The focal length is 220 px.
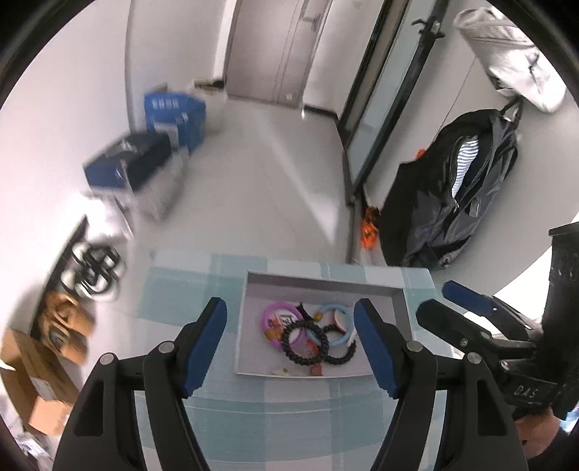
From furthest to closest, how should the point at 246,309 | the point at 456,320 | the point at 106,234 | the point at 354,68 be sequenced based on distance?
the point at 354,68 → the point at 106,234 → the point at 246,309 → the point at 456,320

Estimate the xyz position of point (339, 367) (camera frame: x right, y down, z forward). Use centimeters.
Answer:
(5.8, 13.7, 22.5)

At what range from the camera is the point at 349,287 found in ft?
0.76

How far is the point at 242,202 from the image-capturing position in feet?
3.17

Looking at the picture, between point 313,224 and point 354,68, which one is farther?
point 354,68

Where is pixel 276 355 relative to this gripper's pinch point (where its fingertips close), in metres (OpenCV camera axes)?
(-0.014, 0.082, 0.089)

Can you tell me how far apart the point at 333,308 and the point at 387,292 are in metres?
0.07

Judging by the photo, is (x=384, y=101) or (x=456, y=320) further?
(x=384, y=101)

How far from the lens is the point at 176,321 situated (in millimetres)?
215

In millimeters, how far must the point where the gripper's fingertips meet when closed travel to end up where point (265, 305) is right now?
128

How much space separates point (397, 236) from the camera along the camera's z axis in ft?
1.65

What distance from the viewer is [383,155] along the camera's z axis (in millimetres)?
891

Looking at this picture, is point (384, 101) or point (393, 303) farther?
point (384, 101)

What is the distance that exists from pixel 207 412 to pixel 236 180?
1023 mm

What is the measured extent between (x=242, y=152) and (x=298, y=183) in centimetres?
40.1

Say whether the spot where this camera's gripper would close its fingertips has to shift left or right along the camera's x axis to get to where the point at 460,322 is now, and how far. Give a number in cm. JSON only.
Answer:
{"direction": "right", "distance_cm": 10.0}

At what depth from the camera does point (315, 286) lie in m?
0.23

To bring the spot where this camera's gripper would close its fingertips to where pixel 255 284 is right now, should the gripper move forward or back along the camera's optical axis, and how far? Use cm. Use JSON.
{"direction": "forward", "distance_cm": 9.6}

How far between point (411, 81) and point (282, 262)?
82.3 cm

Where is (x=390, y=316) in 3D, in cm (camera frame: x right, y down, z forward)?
(12.4, 8.4, 24.5)

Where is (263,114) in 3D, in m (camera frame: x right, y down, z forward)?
(-0.222, -1.155, 1.688)

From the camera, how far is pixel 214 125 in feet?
4.08

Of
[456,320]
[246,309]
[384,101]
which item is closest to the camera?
[456,320]

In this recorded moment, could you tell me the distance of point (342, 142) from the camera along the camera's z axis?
5.329 ft

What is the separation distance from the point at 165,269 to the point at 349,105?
203.3 cm

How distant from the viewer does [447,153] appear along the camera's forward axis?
0.28 meters

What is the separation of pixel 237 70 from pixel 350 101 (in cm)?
115.6
